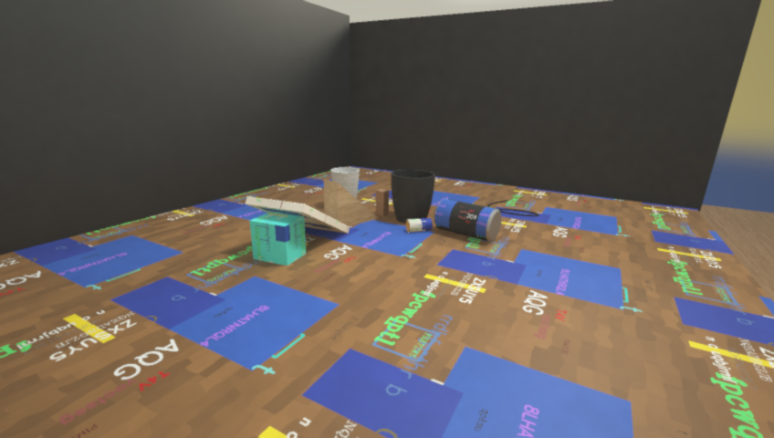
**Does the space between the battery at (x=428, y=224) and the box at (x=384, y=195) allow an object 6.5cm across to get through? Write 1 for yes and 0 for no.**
1

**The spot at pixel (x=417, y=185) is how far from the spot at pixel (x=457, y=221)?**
11.8cm

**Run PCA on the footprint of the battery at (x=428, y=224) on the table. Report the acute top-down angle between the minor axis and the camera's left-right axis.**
75 degrees

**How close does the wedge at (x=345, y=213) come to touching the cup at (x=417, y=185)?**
3.9cm

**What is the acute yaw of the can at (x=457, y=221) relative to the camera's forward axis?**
52 degrees

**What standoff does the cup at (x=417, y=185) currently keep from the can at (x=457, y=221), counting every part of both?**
3.6cm

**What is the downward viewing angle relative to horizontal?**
18 degrees

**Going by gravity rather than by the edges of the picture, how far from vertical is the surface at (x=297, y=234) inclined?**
0 degrees

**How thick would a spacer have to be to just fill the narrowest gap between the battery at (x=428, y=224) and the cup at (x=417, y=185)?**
2.7cm

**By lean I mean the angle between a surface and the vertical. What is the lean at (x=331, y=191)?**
0 degrees

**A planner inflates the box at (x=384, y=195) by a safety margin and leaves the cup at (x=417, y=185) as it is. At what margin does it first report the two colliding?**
1.4cm

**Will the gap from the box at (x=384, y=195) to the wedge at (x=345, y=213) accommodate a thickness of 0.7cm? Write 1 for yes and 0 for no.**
1

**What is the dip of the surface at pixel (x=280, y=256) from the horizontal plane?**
90 degrees

